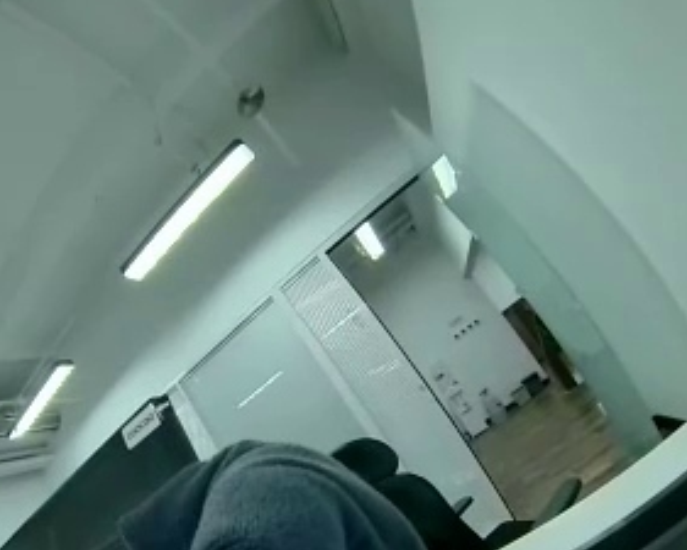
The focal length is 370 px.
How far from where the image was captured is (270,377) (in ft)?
8.850

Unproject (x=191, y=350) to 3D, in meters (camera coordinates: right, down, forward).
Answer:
(-1.280, 0.604, 2.921)

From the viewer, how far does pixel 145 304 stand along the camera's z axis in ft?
10.339

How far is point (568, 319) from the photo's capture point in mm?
2096

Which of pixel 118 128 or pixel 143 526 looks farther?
pixel 118 128

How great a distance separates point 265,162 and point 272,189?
0.879ft

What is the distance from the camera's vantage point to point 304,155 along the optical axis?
9.982ft

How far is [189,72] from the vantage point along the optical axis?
2244 millimetres

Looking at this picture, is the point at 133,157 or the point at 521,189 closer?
the point at 521,189

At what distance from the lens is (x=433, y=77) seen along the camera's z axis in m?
2.193

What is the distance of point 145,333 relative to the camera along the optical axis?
10.121 feet

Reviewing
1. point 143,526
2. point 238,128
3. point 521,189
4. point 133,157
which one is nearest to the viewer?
point 143,526

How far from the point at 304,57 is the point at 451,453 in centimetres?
321.5

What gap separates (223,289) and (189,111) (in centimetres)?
140.9

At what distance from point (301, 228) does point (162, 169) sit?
48.76 inches

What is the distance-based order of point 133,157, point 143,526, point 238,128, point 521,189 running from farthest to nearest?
point 238,128 > point 133,157 > point 521,189 > point 143,526

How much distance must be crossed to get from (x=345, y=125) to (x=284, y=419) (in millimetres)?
2322

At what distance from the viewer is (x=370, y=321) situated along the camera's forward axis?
261.1 cm

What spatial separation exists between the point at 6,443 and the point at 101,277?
2.192 m

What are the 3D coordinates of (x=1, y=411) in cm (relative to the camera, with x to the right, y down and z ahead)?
(-360.5, 122.0, 269.3)

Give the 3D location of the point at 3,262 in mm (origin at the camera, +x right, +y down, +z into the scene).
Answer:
(-2573, -281, 2209)

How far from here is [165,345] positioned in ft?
9.858

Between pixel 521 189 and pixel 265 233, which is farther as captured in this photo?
pixel 265 233
